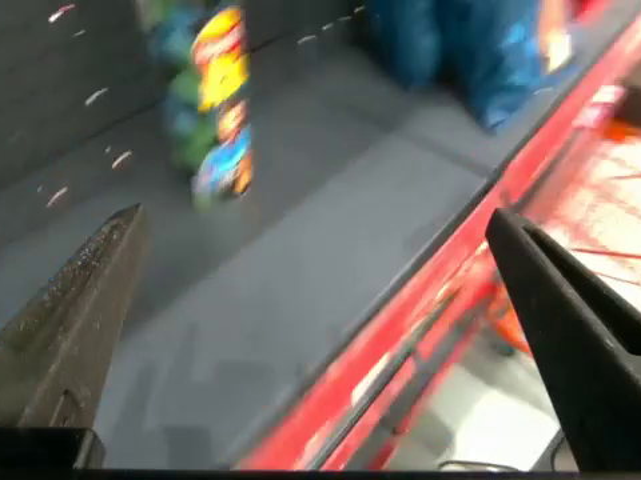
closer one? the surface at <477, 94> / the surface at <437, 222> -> surface at <437, 222>
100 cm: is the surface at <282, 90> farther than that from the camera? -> no
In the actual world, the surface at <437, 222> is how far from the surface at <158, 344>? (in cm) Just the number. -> 26.0
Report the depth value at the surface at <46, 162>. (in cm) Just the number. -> 36.6
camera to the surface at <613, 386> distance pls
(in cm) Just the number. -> 8.2
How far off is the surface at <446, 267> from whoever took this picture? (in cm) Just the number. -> 40.8
